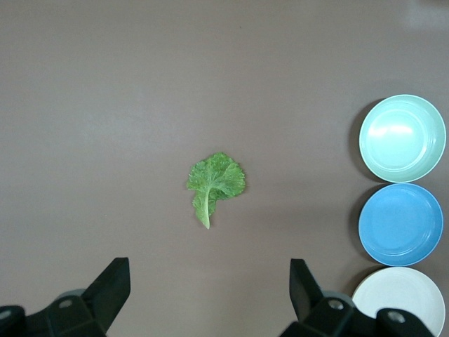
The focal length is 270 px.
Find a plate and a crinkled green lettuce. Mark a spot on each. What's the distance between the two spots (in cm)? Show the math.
Plate: pixel (403, 131), depth ≈ 62.1 cm
Crinkled green lettuce: pixel (215, 177), depth ≈ 61.9 cm
Gap in the image plane ≈ 44.3 cm
Depth gap = 62.1 - 61.9 = 0.2 cm
Straight-line distance = √(gap in the image plane² + depth gap²) = √(44.3² + 0.2²) = 44.3 cm
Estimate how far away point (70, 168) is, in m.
0.63
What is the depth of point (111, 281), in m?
0.13
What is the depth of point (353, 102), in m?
0.63
